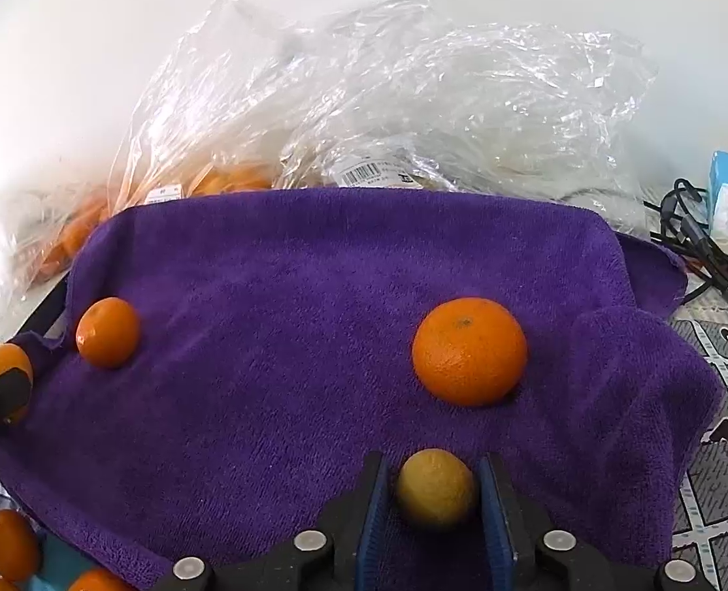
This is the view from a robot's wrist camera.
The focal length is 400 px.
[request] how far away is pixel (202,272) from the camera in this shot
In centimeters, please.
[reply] 24 centimeters
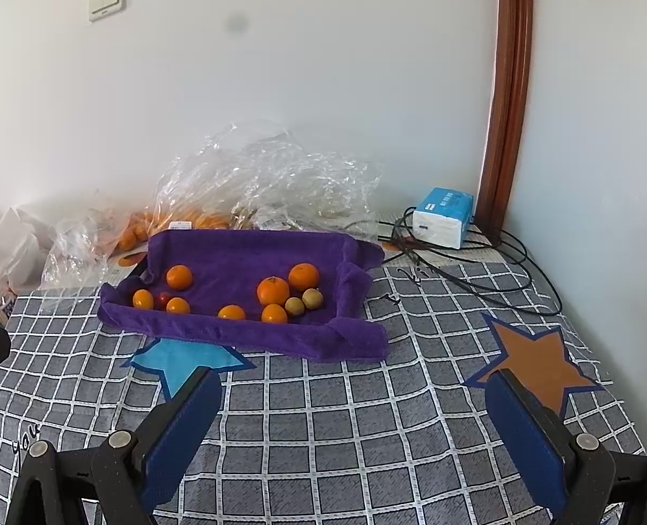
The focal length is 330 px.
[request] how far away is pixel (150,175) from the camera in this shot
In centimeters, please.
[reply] 61 centimeters
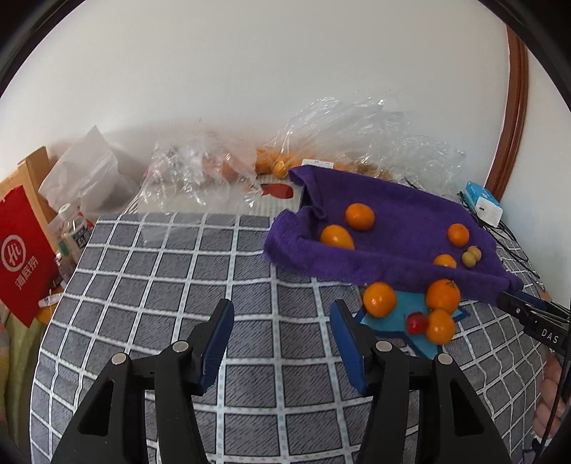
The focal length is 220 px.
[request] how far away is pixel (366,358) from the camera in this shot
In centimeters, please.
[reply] 7 centimeters
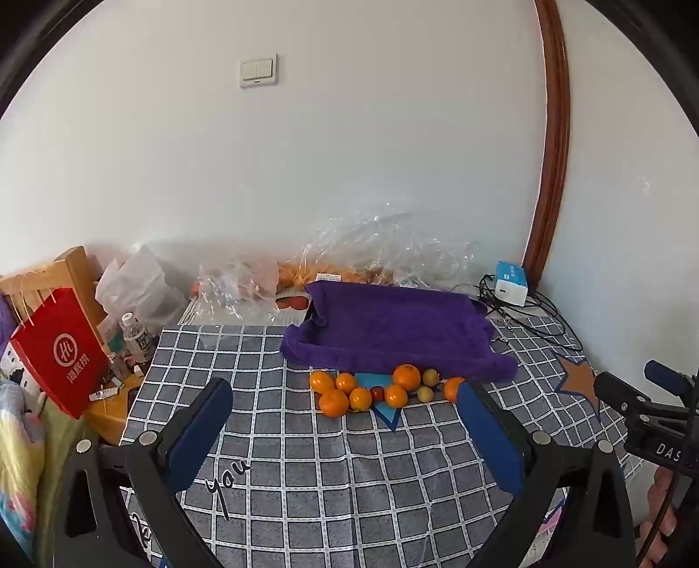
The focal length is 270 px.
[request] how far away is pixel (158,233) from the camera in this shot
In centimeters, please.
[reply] 59 centimeters
